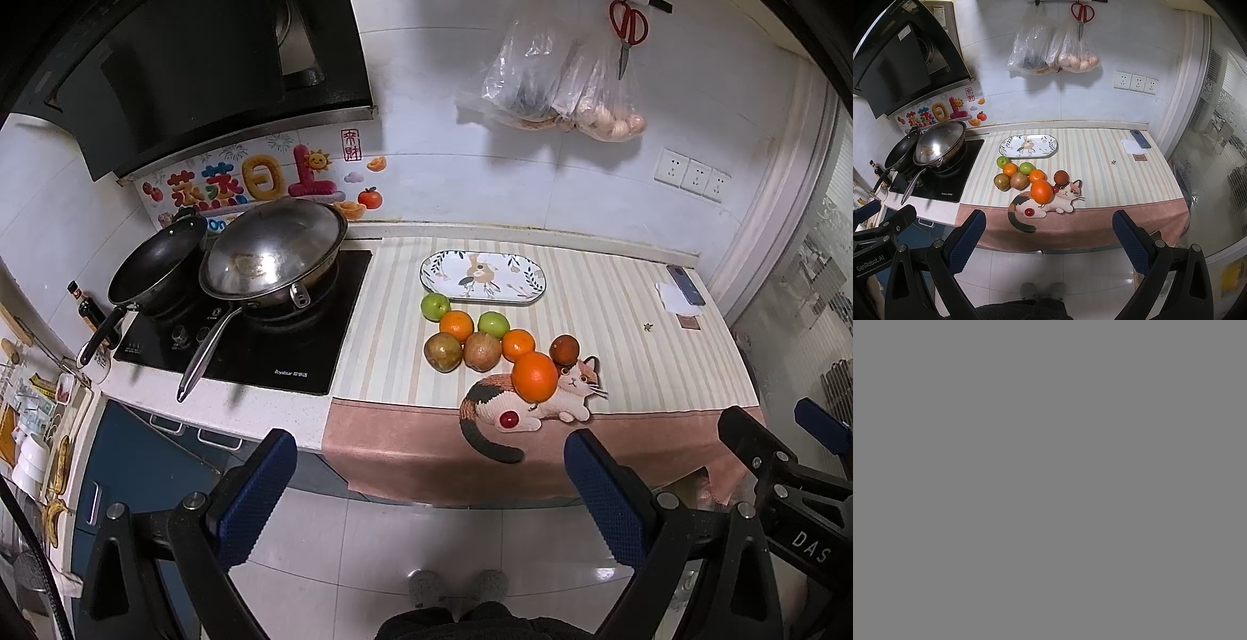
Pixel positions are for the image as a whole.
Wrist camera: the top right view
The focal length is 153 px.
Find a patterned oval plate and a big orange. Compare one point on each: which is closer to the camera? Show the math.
Patterned oval plate: at (1028, 146), depth ≈ 73.0 cm
Big orange: at (1041, 191), depth ≈ 49.6 cm
Compare the depths: 49.6 < 73.0
Answer: big orange
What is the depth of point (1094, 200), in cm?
52.9
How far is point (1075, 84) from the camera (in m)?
0.638
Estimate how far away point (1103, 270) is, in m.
0.938
